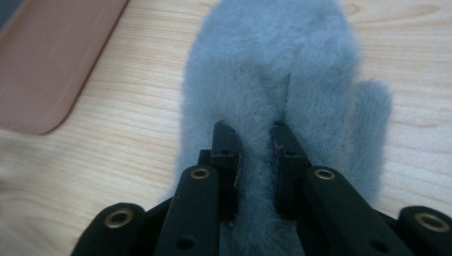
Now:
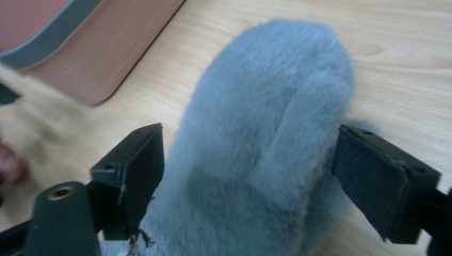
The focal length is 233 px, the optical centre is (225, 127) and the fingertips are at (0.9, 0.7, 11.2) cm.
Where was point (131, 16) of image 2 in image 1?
[71, 16]
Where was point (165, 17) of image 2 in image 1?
[113, 14]
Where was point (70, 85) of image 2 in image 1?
[8, 113]
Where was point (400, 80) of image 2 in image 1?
[387, 34]
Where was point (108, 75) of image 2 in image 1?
[56, 92]
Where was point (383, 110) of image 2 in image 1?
[381, 67]
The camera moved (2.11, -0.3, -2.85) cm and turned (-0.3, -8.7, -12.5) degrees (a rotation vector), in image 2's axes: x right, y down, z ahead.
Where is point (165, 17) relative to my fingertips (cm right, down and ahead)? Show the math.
In image 1: (113, 14)
Lens distortion: small
With the camera's turn undone = (113, 14) rotated by (0.3, 8.7, 12.5) degrees = (179, 1)
Disparity in y = 1 - 17 = -16 px
Pixels from centre = 1 - 127 = -126 px
Depth = (focal length * move down - pixels from centre * move ahead) / disparity = (233 * (-0.3) - (-126) * (-2.85)) / (-16) = (-69.9 - 359.1) / (-16) = -429 / (-16) = 26.8 cm
Right of the camera = (x - centre x) * depth / focal length = (165 - 225) * 26.8 / 233 = -6.9 cm
Down from the camera = (y - centre y) * depth / focal length = (17 - 127) * 26.8 / 233 = -12.7 cm
From the fingertips = (right, down, depth) - fingertips = (-6.9, -12.7, 26.8) - (0.9, 0.7, 11.2) = (-7.8, -13.4, 15.6) cm
Would closing now pinch that exact spot? no
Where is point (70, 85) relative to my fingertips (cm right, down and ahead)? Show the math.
In image 1: (8, 113)
Lens distortion: small
With the camera's turn undone = (8, 113) rotated by (0.3, 8.7, 12.5) degrees = (73, 76)
Disparity in y = 76 - 85 = -9 px, too small to triangulate
Estimated depth ~ 22.0 cm
Right of the camera ~ -14.8 cm
Down from the camera ~ -4.0 cm
From the fingertips = (right, down, depth) - fingertips = (-14.8, -4.0, 22.0) - (0.9, 0.7, 11.2) = (-15.7, -4.7, 10.8) cm
Would closing now pinch that exact spot? no
